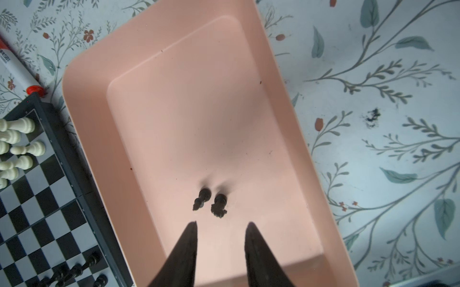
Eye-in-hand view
1. Of the cream-white pawn at [37, 148] and the black chessman at [77, 269], which one is closer to the gripper's fingertips?
the black chessman
2. To reach the cream-white pawn at [37, 148], does the pink tray at [176, 96] need to go left or right, judging by the image?
left
3. If the gripper moves 20 cm straight forward, do its fingertips undershoot the position level with the pink tray at [176, 96]?
no
4. Which direction in the image, down or up, should the pink tray at [176, 96] be moved toward the cream-white pawn at [37, 148]?
down
